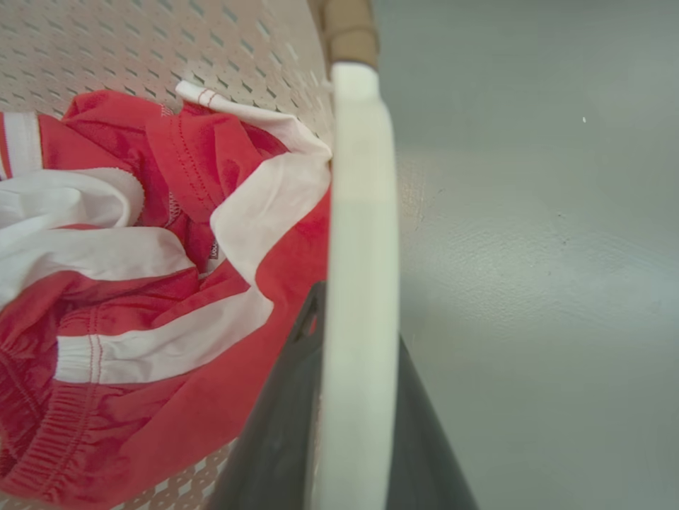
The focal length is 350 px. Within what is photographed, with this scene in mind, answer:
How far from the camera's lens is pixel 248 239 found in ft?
0.45

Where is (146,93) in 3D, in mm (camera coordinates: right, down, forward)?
(-93, -78, 175)

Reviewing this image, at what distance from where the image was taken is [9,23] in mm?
153

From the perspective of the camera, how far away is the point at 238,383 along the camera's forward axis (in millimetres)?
135

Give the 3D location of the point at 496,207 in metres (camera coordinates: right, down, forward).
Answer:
(0.083, -0.025, 0.178)

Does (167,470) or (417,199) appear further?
(417,199)

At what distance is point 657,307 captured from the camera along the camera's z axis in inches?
6.28

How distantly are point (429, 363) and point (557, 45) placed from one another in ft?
0.58

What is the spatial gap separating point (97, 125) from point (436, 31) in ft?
0.59

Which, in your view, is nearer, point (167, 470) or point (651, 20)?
point (167, 470)

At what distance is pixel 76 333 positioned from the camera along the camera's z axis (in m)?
0.15

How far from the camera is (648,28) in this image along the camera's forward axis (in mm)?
166

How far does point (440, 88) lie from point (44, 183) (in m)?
0.19

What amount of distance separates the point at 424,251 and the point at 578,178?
86 mm

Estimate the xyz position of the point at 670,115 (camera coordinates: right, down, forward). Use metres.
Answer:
(0.167, -0.071, 0.163)

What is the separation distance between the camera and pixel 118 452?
0.14 metres

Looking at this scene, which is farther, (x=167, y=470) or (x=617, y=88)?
(x=617, y=88)

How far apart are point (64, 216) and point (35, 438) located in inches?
3.54

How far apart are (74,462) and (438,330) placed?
175mm

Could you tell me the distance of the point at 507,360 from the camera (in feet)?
0.57

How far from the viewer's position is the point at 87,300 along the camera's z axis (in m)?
0.15
